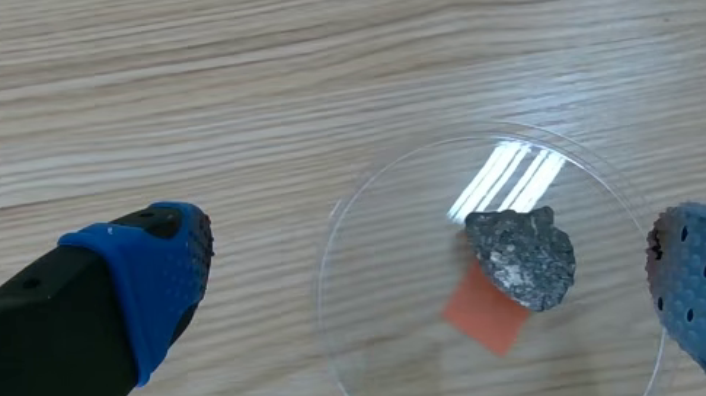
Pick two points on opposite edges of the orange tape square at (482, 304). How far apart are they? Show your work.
True span ≈ 2.1 cm
Opposite edges: (455, 287), (520, 329)
Apparent span = √((520 - 455)² + (329 - 287)²) = 77 px
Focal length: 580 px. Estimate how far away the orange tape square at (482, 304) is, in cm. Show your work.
Depth = focal length · true span / apparent span = 580 · 2.1 / 77 = 15.8 cm
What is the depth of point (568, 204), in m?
0.16
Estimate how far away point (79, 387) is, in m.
0.08
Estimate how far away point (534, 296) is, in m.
0.14
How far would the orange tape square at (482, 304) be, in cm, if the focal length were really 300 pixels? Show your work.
Depth = focal length · true span / apparent span = 300 · 2.1 / 77 = 8.2 cm
